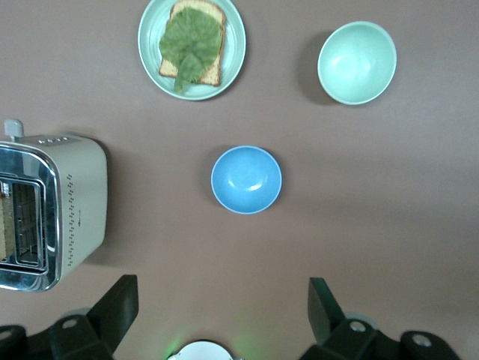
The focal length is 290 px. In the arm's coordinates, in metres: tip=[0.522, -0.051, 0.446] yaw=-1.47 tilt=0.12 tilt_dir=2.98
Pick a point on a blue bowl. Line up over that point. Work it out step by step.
Blue bowl: pixel (247, 179)
Where the gripper would land: (243, 170)
Gap right in the picture ≈ 0.008 m
Gap up in the picture ≈ -0.020 m
Picture right, in the arm's axes = (cos(yaw), sin(yaw)) = (cos(-1.47), sin(-1.47)) = (0.101, -0.995)
Picture up, in the arm's axes = (-sin(yaw), cos(yaw)) = (0.995, 0.101)
Move = gap right × picture right + gap up × picture up = 0.008 × (0.101, -0.995) + (-0.020) × (0.995, 0.101) = (-0.019, -0.010) m
Target = tip + move = (0.522, -0.051) + (-0.019, -0.010) = (0.503, -0.061) m
Distance to move = √((-0.019)² + (-0.010)²) = 0.021 m
Lined up already (within 0.02 m)? 0.021 ≥ 0.02, so no
